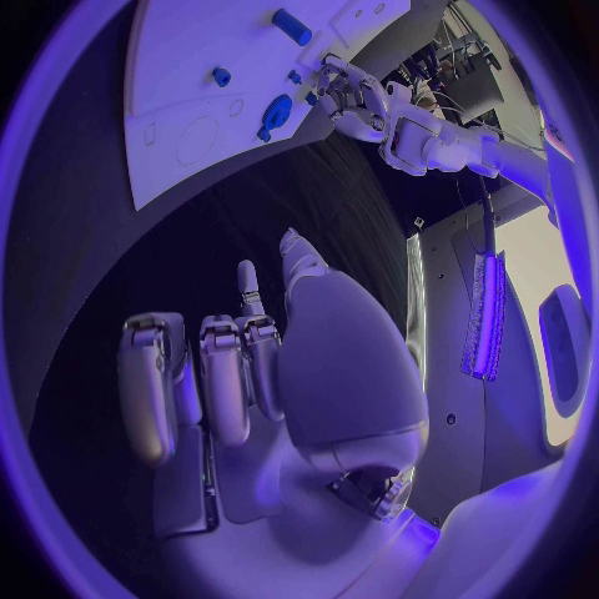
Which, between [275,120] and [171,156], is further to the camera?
[275,120]

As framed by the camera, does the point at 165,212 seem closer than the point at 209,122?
No

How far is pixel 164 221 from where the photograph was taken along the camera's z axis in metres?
0.226

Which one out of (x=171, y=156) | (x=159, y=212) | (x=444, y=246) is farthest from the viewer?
(x=444, y=246)

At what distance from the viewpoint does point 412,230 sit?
239.5 cm

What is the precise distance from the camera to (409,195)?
2.102m

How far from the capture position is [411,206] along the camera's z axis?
2.195m

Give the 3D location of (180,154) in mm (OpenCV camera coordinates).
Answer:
(-138, -139, 146)

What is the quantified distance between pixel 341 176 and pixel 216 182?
137.3cm

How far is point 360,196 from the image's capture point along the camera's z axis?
1496 mm

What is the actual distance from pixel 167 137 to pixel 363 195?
185.0 centimetres

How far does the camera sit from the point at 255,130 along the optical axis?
23.2 cm

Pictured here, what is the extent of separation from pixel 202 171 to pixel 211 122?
3.72 inches

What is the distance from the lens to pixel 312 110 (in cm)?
32.5

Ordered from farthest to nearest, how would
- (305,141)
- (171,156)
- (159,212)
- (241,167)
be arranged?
(305,141), (241,167), (159,212), (171,156)

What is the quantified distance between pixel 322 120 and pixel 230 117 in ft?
1.332

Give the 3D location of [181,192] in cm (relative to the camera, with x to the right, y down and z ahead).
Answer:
(-18.5, -13.9, 21.7)

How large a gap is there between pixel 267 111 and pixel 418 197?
291.1 cm

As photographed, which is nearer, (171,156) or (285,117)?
(171,156)

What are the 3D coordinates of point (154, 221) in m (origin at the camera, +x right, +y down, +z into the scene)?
(-0.221, -0.098, 0.200)

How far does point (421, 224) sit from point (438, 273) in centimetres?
105.5

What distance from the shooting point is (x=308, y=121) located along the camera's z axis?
1.196ft

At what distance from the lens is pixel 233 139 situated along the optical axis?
8.26 inches
